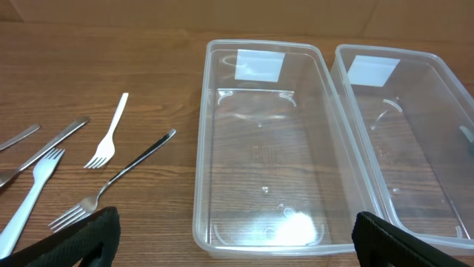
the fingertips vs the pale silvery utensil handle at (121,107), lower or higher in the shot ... Lower.
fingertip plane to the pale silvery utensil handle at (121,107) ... 32.2 cm.
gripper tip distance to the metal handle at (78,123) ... 39.1 cm.
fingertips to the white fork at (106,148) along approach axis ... 24.5 cm.
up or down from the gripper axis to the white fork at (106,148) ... Down.
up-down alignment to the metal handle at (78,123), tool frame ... Down 8.2 cm.
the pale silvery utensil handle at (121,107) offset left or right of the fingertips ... Left 20.2 cm.
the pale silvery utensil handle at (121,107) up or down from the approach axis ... Down.
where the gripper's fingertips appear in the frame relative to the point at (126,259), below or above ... Above.
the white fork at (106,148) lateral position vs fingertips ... Left 19.9 cm.
